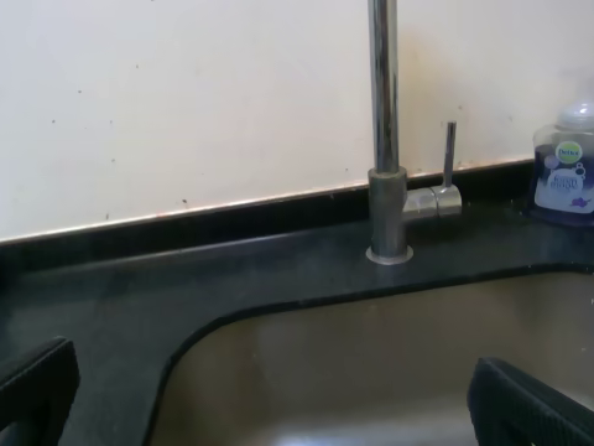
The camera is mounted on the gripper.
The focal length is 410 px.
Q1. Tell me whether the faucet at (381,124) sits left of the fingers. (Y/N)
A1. N.

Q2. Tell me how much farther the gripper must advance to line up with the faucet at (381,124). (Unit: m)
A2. 0.311 meters.

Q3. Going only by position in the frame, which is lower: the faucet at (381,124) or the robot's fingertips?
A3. The robot's fingertips.

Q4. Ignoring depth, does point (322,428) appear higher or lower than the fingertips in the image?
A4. Lower.

